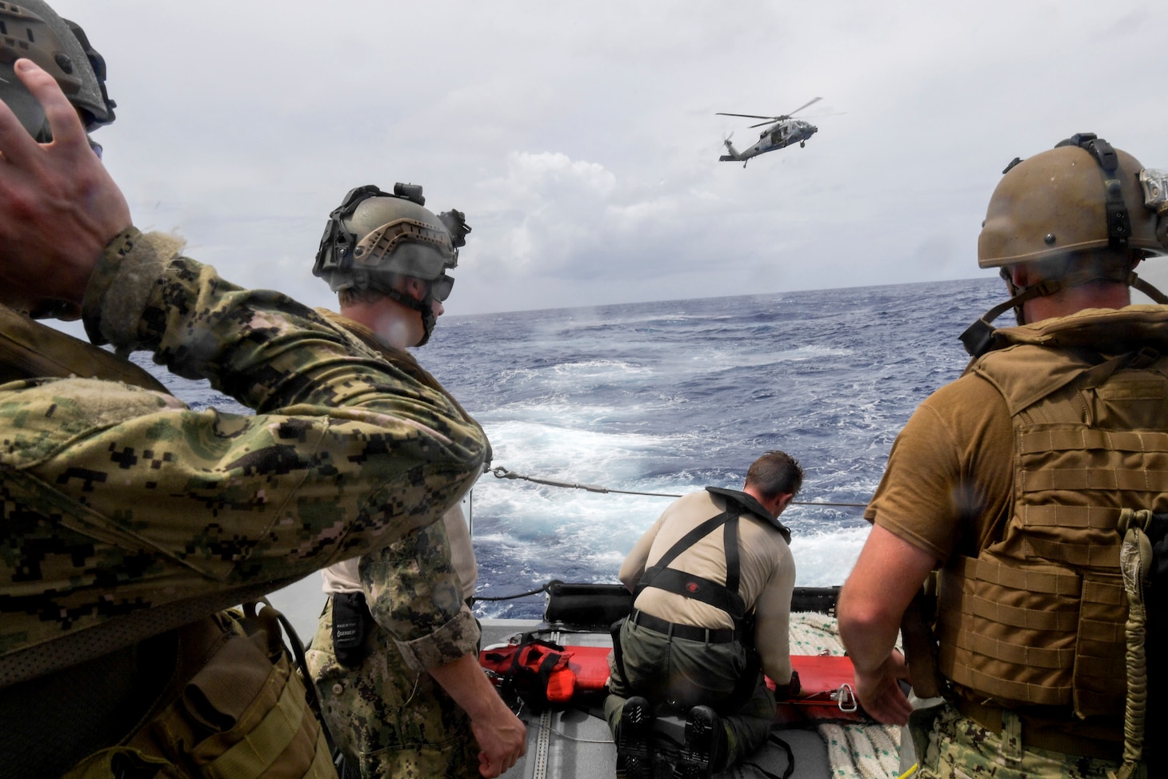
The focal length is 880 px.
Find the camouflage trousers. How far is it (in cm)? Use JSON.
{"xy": [992, 753], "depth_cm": 135.2}
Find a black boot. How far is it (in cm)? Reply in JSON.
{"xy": [635, 740], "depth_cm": 216.8}
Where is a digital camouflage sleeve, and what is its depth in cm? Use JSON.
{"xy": [415, 565], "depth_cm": 146.0}
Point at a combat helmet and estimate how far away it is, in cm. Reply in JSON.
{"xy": [391, 246], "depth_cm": 169.3}
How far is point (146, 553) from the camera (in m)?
0.802
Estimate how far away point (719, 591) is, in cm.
221.4
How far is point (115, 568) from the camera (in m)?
0.796
